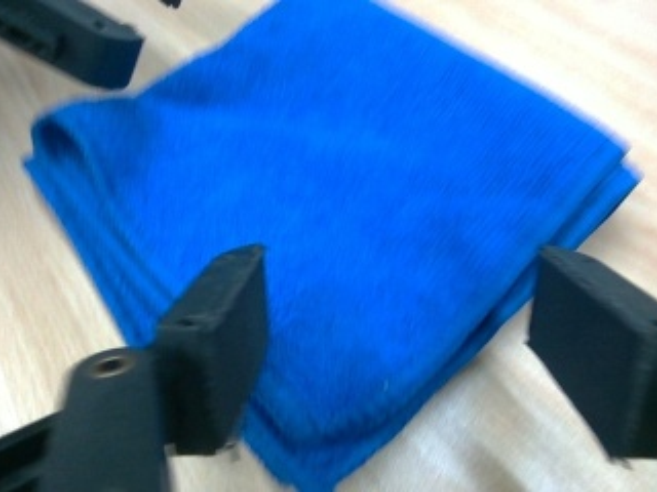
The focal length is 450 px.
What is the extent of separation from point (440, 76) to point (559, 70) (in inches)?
2.97

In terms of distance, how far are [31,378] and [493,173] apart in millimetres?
146

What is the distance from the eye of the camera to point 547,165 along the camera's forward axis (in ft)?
0.39

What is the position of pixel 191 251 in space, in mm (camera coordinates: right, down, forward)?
(-38, 1, 128)

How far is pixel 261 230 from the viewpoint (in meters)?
0.13

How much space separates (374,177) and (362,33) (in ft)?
0.23

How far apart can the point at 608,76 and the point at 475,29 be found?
2.59 inches

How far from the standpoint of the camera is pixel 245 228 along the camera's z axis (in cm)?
13.1

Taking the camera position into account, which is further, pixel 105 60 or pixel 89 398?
pixel 105 60

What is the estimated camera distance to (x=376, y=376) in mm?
94

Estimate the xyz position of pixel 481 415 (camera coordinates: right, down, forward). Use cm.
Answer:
(4.1, 4.5, 11.7)

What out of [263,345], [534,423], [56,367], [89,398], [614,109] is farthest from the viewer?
[614,109]

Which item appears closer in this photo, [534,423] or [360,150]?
[534,423]

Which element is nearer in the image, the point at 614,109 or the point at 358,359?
the point at 358,359

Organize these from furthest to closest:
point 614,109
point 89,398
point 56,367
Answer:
1. point 614,109
2. point 56,367
3. point 89,398

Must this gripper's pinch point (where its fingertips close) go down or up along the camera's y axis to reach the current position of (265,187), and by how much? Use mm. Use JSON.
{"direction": "up", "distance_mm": 25}

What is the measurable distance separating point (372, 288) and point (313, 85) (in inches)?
3.62

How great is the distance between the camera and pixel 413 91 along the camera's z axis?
0.510ft

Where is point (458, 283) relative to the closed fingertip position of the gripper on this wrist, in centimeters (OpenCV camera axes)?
(1.4, 0.3, -0.8)

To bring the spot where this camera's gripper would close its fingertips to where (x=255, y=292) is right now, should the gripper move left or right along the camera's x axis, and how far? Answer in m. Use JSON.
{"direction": "left", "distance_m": 0.031}

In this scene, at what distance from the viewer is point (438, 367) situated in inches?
3.68

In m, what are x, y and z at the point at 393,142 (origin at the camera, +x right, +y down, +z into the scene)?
(0.022, -0.034, 0.146)

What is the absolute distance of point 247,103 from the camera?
0.17 metres

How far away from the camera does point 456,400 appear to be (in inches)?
4.71

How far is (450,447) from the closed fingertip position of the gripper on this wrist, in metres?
0.05

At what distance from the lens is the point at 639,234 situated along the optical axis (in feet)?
0.47
